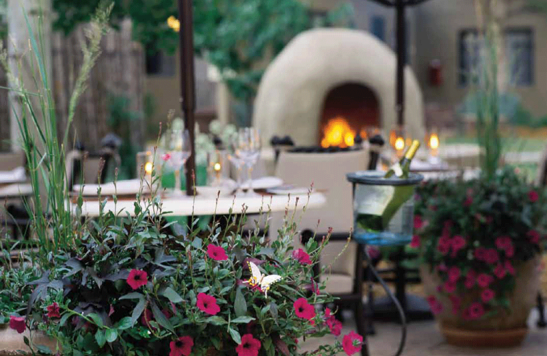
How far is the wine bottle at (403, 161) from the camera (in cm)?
295.9
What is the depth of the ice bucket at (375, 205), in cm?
286.3
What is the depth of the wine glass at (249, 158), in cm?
338.5
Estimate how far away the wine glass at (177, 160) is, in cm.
332.8
